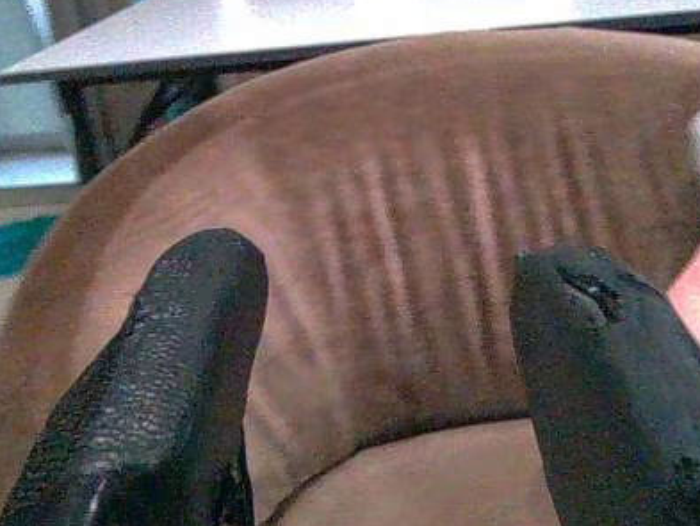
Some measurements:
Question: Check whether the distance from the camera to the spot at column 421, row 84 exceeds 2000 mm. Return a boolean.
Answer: False

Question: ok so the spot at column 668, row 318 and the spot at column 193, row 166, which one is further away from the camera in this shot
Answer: The spot at column 193, row 166

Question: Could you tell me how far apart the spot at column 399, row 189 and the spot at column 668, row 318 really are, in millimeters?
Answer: 642 mm

